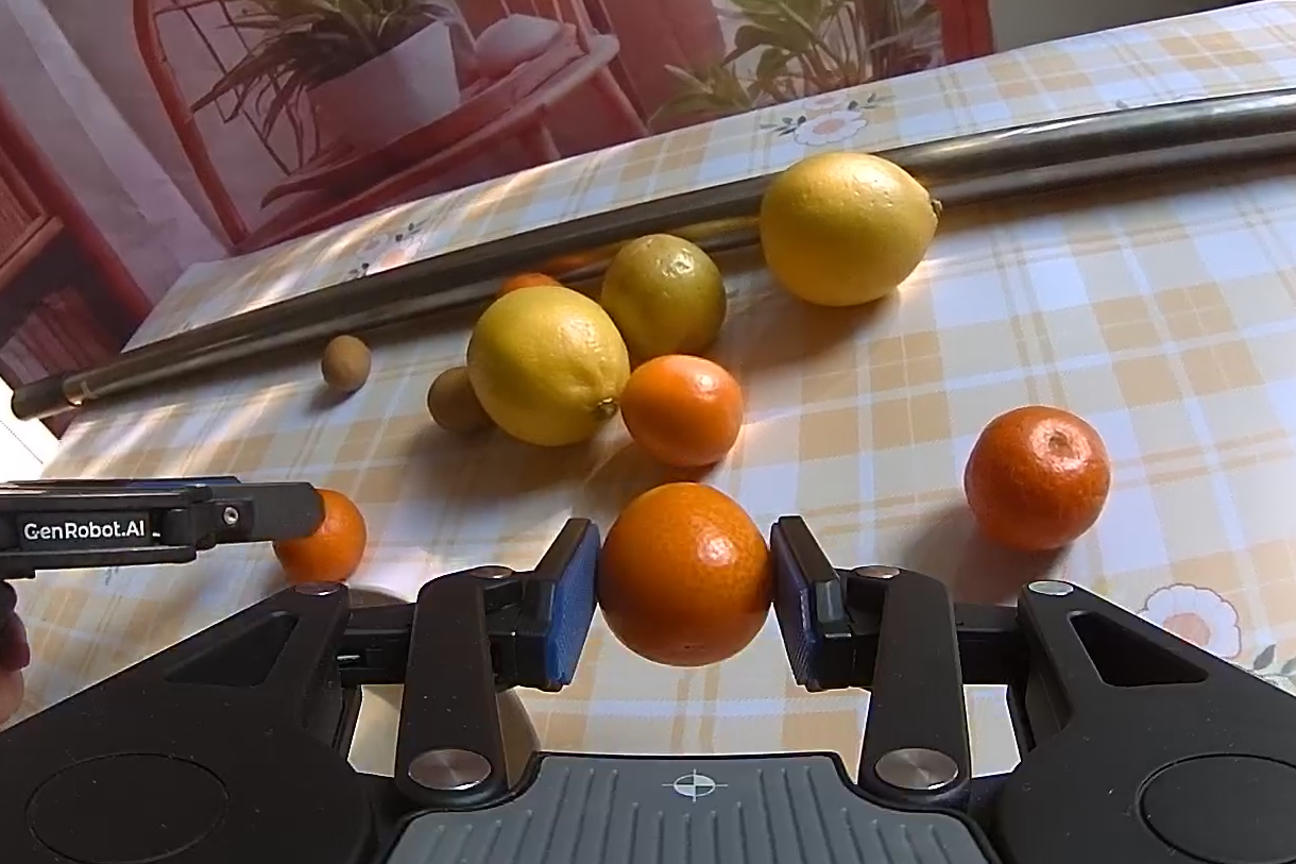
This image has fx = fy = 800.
(1) If you crop this photo a little at a time from the top edge, which of the smaller orange at x=682, y=406 or the mandarin at x=682, y=570 gets cut off first?
Solution: the smaller orange
(2) Starting at the camera, which would the arm touch after the shorter straight move, the mandarin at x=682, y=570 or the smaller orange at x=682, y=406?
Solution: the mandarin
